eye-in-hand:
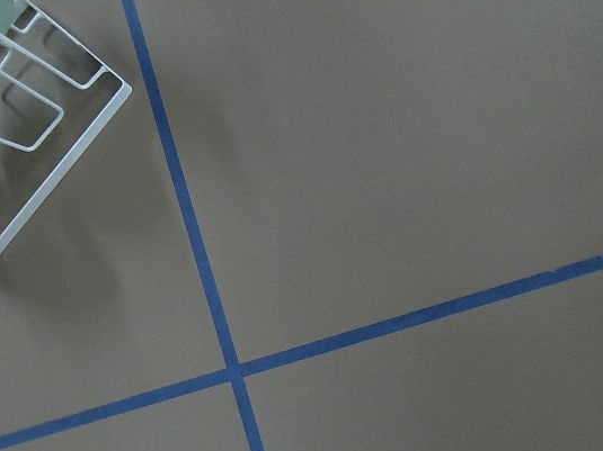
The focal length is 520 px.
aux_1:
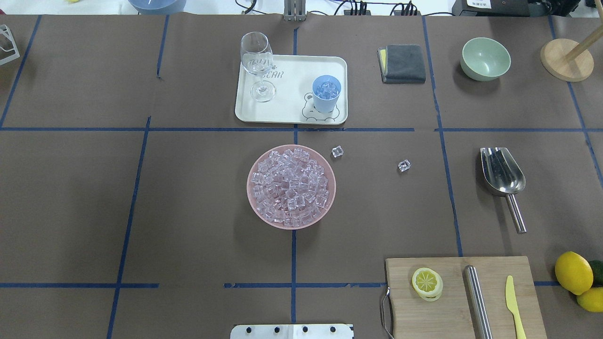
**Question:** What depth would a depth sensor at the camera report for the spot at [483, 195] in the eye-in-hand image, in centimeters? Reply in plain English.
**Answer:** The spot at [483, 195] in the eye-in-hand image appears at a camera distance of 37.7 centimetres.

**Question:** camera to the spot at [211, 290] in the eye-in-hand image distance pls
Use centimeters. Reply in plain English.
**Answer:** The spot at [211, 290] in the eye-in-hand image is at a depth of 39.8 centimetres.

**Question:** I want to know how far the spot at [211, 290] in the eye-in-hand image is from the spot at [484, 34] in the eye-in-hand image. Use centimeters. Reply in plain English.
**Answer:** The spot at [211, 290] in the eye-in-hand image and the spot at [484, 34] in the eye-in-hand image sit about 27.8 centimetres from each other.

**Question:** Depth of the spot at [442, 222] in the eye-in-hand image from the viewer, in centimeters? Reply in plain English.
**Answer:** The estimated depth of the spot at [442, 222] in the eye-in-hand image from the camera is 37.9 centimetres.

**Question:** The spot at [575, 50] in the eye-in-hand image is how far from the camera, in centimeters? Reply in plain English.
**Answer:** From the lens, the spot at [575, 50] in the eye-in-hand image is about 38.1 centimetres away.

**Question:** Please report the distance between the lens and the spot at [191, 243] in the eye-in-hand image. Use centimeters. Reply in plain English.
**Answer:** The spot at [191, 243] in the eye-in-hand image has a depth from the camera of 40.5 centimetres.

